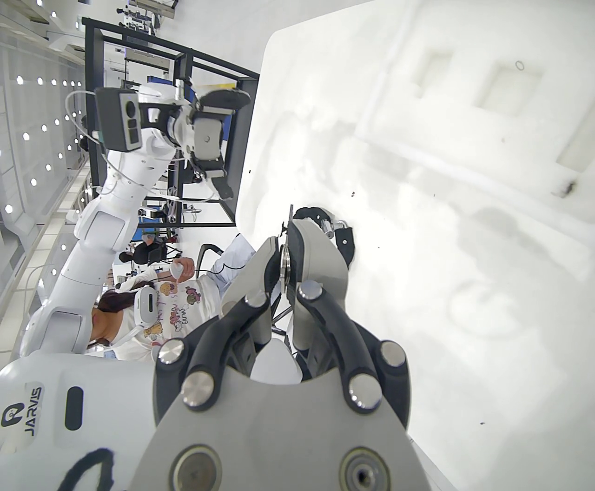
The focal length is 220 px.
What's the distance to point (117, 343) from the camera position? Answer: Looks like 31.1 inches.
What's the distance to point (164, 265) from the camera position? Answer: Looks like 43.3 inches.
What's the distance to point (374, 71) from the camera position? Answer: Looks like 13.8 inches.
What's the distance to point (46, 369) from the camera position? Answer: Looks like 13.4 inches.
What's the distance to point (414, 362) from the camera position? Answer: Looks like 12.6 inches.
